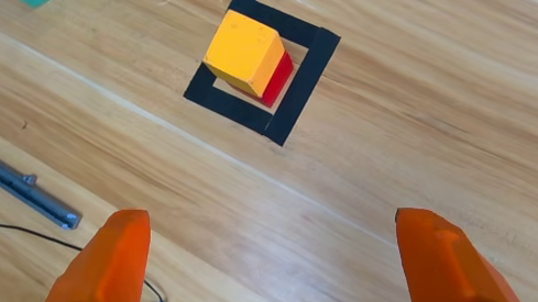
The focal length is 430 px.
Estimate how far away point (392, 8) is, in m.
0.347
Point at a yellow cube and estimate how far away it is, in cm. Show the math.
Position in the image: (245, 53)
Endpoints: (213, 38), (275, 69)
Apparent size = sqrt((275 - 213)^2 + (69 - 38)^2) = 69 px
Real size: about 4.9 cm
Distance from the camera = focal length * real size / apparent size = 430 * 4.9 / 69 = 30.5 cm
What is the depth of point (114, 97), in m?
0.401
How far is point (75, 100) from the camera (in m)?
0.410
